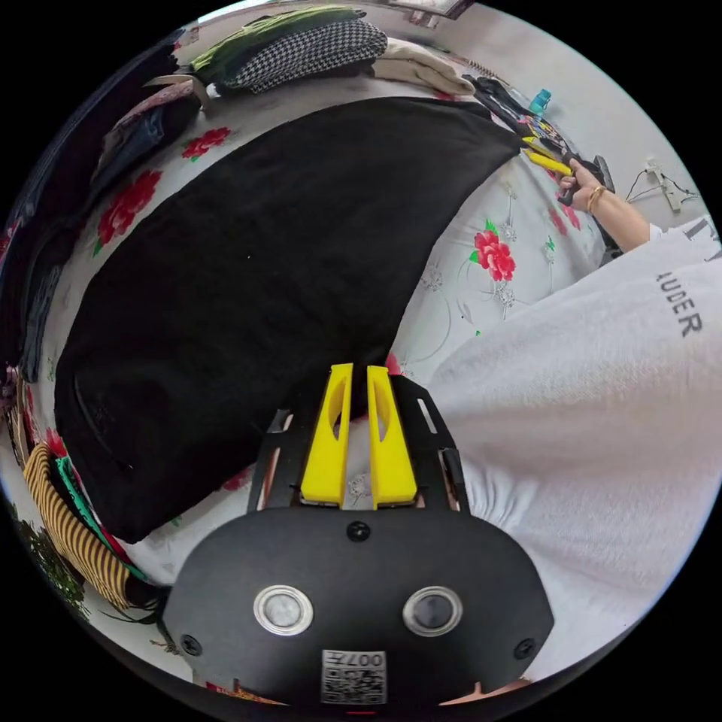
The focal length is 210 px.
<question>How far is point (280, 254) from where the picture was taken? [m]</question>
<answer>0.182</answer>
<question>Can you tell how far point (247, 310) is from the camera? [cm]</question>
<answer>17.5</answer>
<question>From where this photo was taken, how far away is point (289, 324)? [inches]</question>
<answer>7.7</answer>
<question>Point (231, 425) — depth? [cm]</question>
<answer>18.5</answer>
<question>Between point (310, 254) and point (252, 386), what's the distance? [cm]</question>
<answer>14.5</answer>
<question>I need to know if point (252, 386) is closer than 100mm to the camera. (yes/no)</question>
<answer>no</answer>
